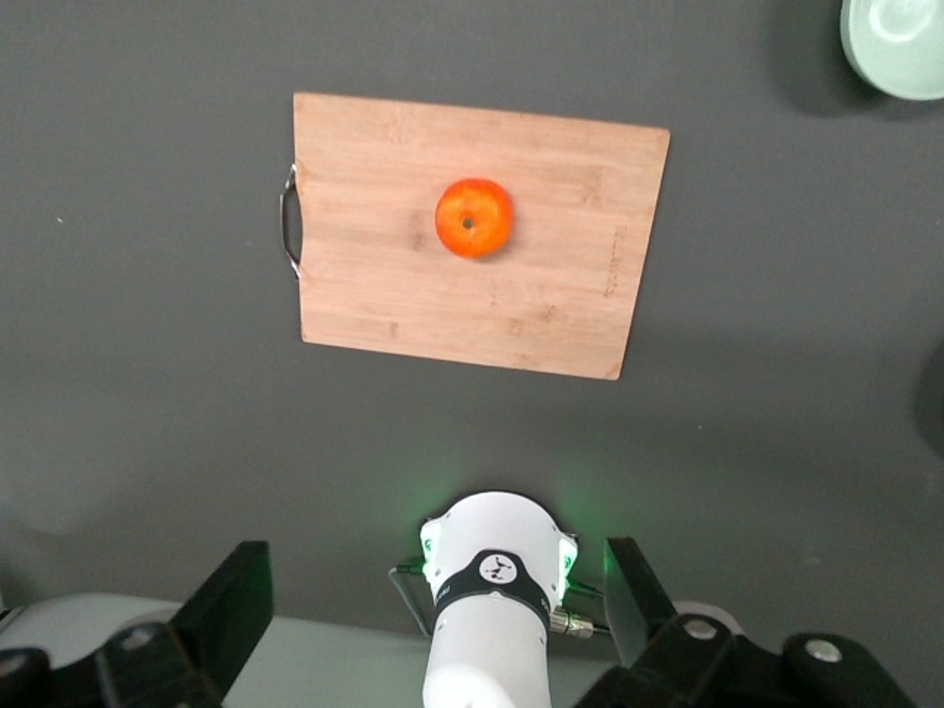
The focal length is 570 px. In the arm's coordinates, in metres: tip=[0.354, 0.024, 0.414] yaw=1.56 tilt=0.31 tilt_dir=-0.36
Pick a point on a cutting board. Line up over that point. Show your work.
Cutting board: pixel (546, 303)
Going straight down, the gripper lands at: (511, 264)
Offset right in the image ≈ 0.033 m
Offset up in the image ≈ -0.038 m
Image right, in the arm's axes = (cos(yaw), sin(yaw)) = (cos(1.56), sin(1.56)) = (0.011, 1.000)
Image up, in the arm's axes = (-sin(yaw), cos(yaw)) = (-1.000, 0.011)
Move = offset right * image right + offset up * image up = 0.033 * (0.011, 1.000) + (-0.038) * (-1.000, 0.011) = (0.038, 0.033) m
New position = tip + move = (0.354, 0.024) + (0.038, 0.033) = (0.392, 0.057) m
Distance to move = sqrt(0.038^2 + 0.033^2) = 0.050 m
Lined up before moving (within 0.02 m)? 0.050 >= 0.02, so no
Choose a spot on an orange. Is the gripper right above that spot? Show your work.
Orange: pixel (474, 210)
Going straight down, the gripper lands at: (511, 264)
Offset right in the image ≈ -0.028 m
Offset up in the image ≈ 0.058 m
Image right, in the arm's axes = (cos(yaw), sin(yaw)) = (cos(1.56), sin(1.56)) = (0.011, 1.000)
Image up, in the arm's axes = (-sin(yaw), cos(yaw)) = (-1.000, 0.011)
Move = offset right * image right + offset up * image up = -0.028 * (0.011, 1.000) + 0.058 * (-1.000, 0.011) = (-0.058, -0.027) m
New position = tip + move = (0.354, 0.024) + (-0.058, -0.027) = (0.296, -0.003) m
Distance to move = sqrt((-0.058)^2 + (-0.027)^2) = 0.064 m
Lined up (within 0.02 m)? 0.064 >= 0.02, so no
